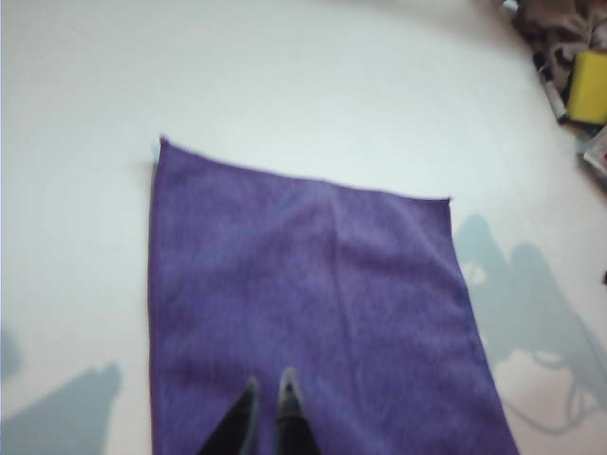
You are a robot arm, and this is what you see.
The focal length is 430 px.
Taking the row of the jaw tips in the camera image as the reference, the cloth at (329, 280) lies above it.
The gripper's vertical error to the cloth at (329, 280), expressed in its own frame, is 5.0 inches down.
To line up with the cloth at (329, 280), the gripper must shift right.
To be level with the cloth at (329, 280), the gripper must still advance 8.7 inches.
